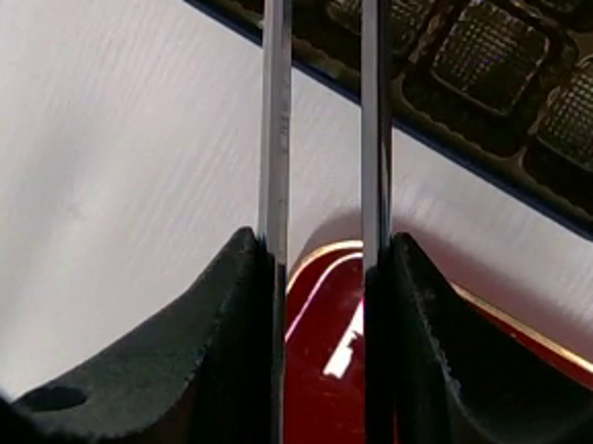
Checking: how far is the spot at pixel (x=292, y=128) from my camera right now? 29.8 centimeters
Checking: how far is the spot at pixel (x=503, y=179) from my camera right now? 23.5 centimeters
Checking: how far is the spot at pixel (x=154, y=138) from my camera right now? 31.5 centimeters
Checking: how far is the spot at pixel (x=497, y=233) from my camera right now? 29.5 centimeters
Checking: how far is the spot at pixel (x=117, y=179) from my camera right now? 32.3 centimeters
